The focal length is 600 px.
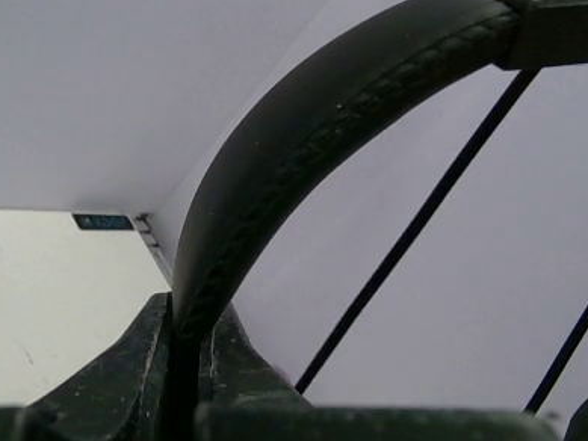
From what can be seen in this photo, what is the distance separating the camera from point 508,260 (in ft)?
2.344

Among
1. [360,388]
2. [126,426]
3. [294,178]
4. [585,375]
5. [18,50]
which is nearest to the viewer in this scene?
[126,426]

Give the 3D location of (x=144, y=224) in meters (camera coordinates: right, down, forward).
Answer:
(-0.256, 0.006, 0.996)

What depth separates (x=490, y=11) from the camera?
9.6 cm

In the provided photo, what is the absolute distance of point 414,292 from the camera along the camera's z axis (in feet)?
2.535

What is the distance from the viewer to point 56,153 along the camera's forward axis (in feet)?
2.480

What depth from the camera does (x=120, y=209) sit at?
94.4cm

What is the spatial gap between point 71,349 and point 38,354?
0.047 meters

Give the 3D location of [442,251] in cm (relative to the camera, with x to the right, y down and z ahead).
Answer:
(17.9, 3.9, 75.5)

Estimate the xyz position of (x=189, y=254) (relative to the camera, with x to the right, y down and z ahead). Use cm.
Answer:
(-2.0, 0.6, 11.0)

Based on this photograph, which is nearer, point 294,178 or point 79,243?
point 294,178

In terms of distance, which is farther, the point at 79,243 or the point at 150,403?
the point at 79,243

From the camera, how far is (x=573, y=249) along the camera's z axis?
680 millimetres

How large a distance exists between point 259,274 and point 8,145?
0.399 meters

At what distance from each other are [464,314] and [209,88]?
453mm

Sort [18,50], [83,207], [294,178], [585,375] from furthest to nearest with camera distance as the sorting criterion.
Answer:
[83,207]
[585,375]
[18,50]
[294,178]

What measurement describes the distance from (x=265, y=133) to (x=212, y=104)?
0.795m

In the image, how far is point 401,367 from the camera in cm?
77.9

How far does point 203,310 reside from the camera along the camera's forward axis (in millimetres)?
106

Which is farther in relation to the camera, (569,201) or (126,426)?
(569,201)

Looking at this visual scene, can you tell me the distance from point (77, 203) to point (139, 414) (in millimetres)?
847

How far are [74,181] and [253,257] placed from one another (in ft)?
2.584

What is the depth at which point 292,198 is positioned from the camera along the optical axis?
98mm
